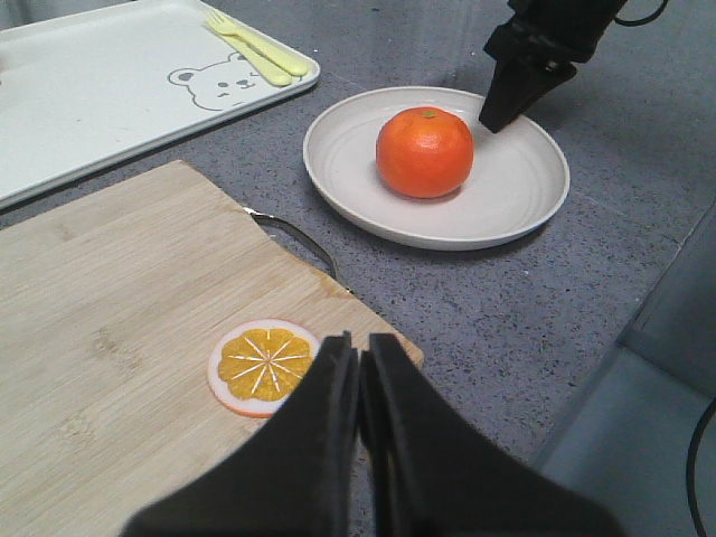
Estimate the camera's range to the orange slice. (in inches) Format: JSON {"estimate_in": 10.9}
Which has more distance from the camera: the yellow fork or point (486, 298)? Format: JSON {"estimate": "yellow fork"}
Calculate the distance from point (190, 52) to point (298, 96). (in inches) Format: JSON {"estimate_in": 5.4}
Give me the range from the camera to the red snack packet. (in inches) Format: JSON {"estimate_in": null}
